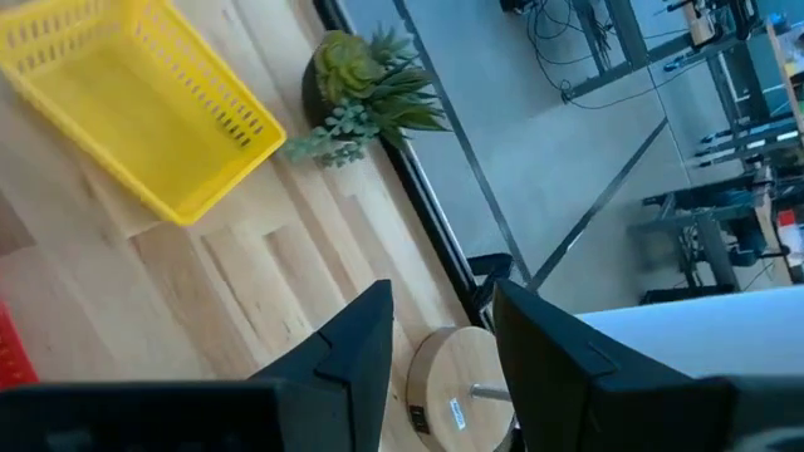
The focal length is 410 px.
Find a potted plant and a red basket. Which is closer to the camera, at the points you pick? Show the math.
Potted plant: pixel (367, 99), depth ≈ 38.3 cm
Red basket: pixel (18, 374), depth ≈ 23.9 cm
Depths: 23.9 < 38.3
Answer: red basket
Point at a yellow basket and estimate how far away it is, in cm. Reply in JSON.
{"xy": [109, 63], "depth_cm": 31.2}
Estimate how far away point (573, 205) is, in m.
2.912
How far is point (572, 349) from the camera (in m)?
0.068
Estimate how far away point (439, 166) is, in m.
2.051
